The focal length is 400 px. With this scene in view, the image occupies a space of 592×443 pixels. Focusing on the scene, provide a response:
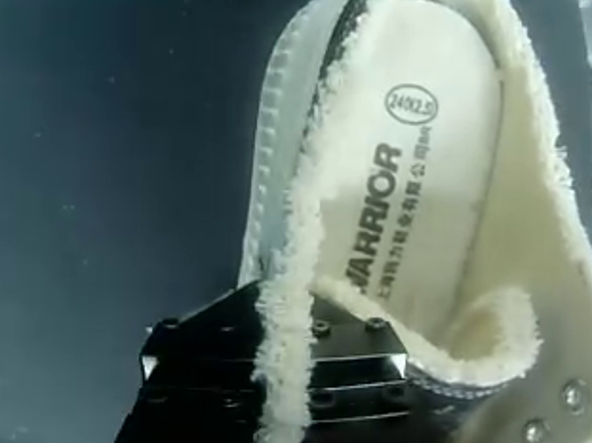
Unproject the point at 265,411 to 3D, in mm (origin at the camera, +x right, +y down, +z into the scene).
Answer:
(-5, 35, 67)

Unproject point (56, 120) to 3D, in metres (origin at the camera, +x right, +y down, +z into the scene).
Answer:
(-0.112, -0.043, 0.160)

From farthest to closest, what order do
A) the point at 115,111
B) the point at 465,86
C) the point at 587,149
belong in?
the point at 587,149
the point at 115,111
the point at 465,86

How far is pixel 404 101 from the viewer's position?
126 millimetres

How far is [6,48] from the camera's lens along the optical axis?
0.147 m

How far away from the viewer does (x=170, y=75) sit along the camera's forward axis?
16.4cm

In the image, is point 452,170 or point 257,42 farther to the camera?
point 257,42

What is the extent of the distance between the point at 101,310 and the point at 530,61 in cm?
22.0

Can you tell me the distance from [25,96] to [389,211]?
0.560 feet

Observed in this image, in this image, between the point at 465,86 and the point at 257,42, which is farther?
the point at 257,42

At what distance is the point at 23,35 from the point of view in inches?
5.79

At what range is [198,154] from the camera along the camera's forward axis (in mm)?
174

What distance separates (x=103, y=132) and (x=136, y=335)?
0.334 feet

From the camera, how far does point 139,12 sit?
15.5cm

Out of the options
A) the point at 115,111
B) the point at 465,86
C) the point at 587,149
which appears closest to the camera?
the point at 465,86

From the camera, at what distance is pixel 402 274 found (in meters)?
0.141

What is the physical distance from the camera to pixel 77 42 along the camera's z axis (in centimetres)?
15.3

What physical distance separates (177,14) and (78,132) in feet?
0.235

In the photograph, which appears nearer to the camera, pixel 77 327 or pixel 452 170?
pixel 452 170

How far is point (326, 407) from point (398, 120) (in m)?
0.094

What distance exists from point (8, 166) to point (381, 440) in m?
0.193

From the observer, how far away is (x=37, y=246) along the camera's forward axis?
0.170 metres

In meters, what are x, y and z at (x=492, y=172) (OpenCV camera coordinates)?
(0.075, -0.016, 0.141)
